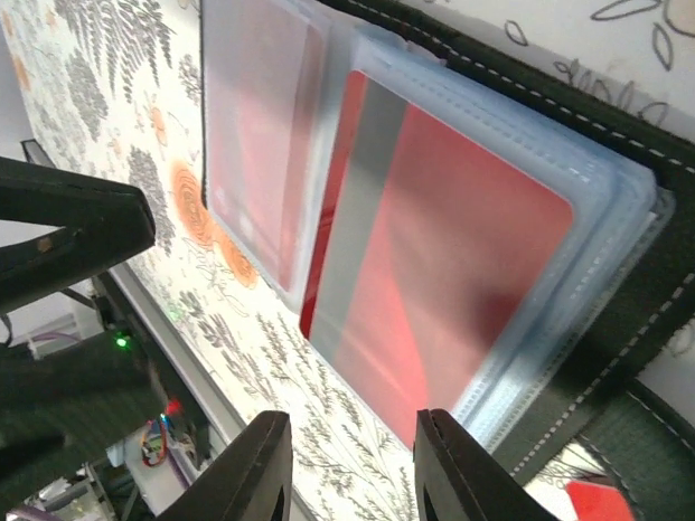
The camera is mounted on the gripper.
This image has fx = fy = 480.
1. If I'm looking through this camera, how far away is point (539,55)? Tell me briefly.
Around 3.2 inches.
2. point (663,78) or point (151,139) nearer to camera
Tell me briefly.
Point (663,78) is the nearer one.
3. Check whether the distance from the camera to point (364,18) exceeds 8.6 inches. (Y/N)
N
4. Camera-to-point (488,297) range? Tell me briefly.
That's 3.7 inches.
5. Okay, how far behind point (546,171) does point (48,275) sit? Tell me briefly.
About 1.6 inches further away.
6. Please estimate how far point (546,171) lies from point (364,18). Tell me briefly.
roughly 2.2 inches
